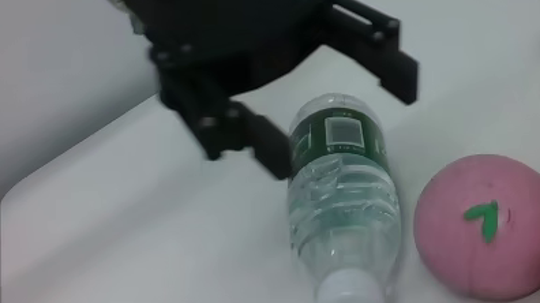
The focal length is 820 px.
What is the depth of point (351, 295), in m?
0.363
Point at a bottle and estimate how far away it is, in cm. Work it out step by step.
Location: (342, 202)
Endpoints: (289, 225), (400, 214)
Size in the image = √((400 − 289)² + (225 − 214)²) = 112 px
Actual size ≈ 5.7 cm
Depth = focal length × actual size ÷ size in the image = 820 × 5.7 ÷ 112 = 41.7 cm
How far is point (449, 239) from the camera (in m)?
0.364
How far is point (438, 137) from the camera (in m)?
0.523
